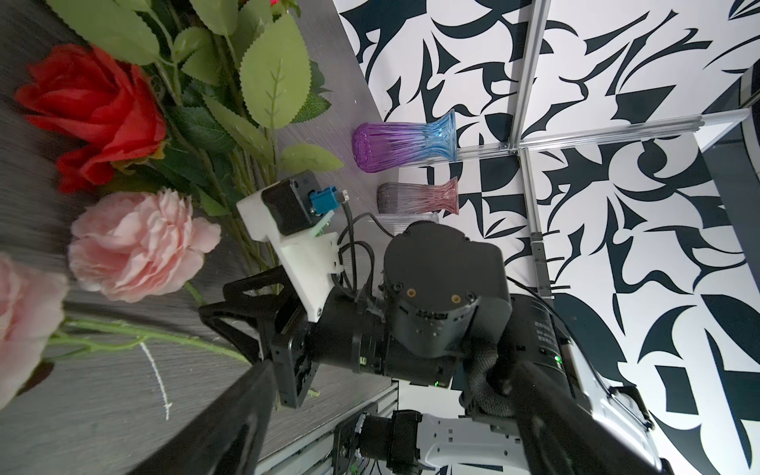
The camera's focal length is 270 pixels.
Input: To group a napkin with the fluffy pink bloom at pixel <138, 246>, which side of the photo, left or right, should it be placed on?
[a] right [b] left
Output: [b]
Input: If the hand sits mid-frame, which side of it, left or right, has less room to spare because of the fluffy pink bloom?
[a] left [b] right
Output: [a]
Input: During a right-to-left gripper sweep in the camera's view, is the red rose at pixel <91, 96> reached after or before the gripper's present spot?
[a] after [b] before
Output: [a]
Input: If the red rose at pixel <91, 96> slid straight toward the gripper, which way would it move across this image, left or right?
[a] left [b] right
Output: [b]
